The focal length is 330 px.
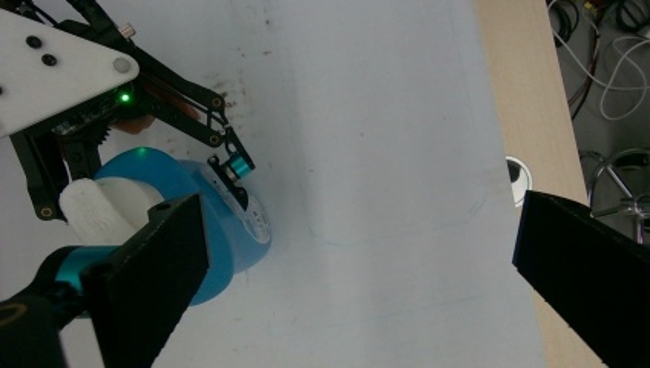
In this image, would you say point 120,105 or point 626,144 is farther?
point 626,144

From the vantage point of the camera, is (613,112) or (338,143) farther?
(613,112)

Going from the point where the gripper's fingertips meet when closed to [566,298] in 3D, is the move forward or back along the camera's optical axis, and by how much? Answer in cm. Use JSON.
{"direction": "back", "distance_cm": 3.3}

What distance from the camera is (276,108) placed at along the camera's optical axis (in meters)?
0.33

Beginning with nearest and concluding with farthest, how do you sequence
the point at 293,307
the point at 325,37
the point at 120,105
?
the point at 120,105
the point at 293,307
the point at 325,37

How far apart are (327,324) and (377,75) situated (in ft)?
0.80

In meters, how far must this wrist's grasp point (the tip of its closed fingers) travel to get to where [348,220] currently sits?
0.21

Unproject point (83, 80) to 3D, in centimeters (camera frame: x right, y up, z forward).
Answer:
(-11.0, 4.7, 15.1)

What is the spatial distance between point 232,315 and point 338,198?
14.7 centimetres

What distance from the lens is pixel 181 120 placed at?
0.20 metres

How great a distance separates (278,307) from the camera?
31.1 cm

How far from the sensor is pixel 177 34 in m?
0.33

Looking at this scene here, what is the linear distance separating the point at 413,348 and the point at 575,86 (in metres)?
1.05

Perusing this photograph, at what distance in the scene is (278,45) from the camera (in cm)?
33.0

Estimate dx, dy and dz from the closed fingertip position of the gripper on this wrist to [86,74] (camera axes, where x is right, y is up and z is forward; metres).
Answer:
(-0.117, 0.056, 0.038)

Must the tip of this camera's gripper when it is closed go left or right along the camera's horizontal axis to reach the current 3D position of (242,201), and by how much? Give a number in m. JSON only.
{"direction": "left", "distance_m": 0.065}

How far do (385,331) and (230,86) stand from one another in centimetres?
27.8

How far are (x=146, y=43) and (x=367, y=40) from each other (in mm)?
219

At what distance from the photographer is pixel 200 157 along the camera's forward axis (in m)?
0.32

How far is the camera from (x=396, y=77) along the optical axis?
330 mm

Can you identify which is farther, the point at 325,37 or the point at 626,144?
the point at 626,144

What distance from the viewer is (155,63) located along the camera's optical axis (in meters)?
0.19

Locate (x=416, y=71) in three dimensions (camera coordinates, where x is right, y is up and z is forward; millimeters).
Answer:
(91, 112, 331)

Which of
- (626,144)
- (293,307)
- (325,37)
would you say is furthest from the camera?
(626,144)

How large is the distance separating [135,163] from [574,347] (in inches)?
16.38

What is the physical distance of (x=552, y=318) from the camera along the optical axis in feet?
1.07

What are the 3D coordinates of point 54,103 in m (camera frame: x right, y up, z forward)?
(-0.120, 0.036, 0.147)
